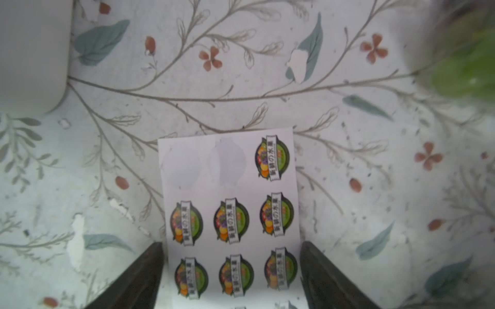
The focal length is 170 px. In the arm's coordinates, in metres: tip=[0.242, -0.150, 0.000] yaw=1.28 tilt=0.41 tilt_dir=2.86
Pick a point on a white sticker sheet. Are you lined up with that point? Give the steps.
White sticker sheet: pixel (227, 208)
Going straight down, the gripper lands at: (235, 250)
Gap right in the picture ≈ -0.003 m
Gap up in the picture ≈ 0.022 m
Picture right, in the arm's axes = (cos(yaw), sin(yaw)) = (cos(1.28), sin(1.28)) = (0.287, 0.958)
Picture up, in the arm's axes = (-sin(yaw), cos(yaw)) = (-0.958, 0.287)
Move = gap right * picture right + gap up * picture up = -0.003 * (0.287, 0.958) + 0.022 * (-0.958, 0.287) = (-0.022, 0.003) m
New position = tip + move = (0.242, -0.150) + (-0.022, 0.003) = (0.220, -0.147) m
Distance to move = sqrt((-0.022)^2 + 0.003^2) = 0.022 m
Lined up (within 0.02 m)? 0.022 >= 0.02, so no
